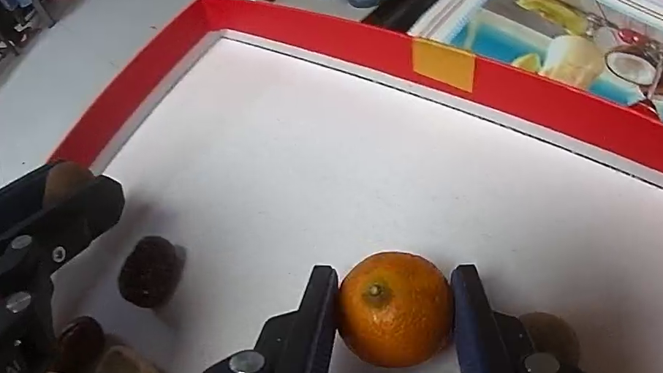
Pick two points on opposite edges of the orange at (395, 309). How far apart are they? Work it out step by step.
Physical size ~ 3.0 cm
Edge pixels: (395, 251), (395, 368)
Size in pixels = 368 - 251 = 117 px
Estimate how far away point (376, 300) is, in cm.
10.5
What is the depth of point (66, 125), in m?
1.639
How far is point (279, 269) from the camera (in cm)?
14.5
